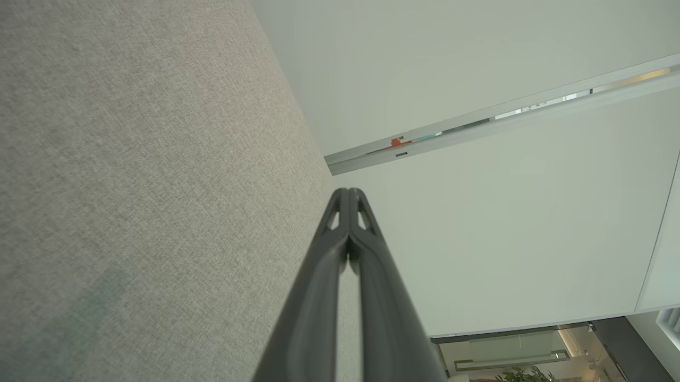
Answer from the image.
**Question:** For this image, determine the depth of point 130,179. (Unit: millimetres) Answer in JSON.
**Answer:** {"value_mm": 148}

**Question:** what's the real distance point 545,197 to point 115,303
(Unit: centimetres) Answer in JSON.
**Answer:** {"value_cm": 99.8}

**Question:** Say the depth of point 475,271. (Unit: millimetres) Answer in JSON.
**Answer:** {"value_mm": 979}

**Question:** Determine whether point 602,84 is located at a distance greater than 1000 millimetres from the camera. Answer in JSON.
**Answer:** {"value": false}

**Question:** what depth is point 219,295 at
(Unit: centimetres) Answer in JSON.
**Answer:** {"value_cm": 18.4}

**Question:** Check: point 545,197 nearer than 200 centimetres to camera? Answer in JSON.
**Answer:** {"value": true}

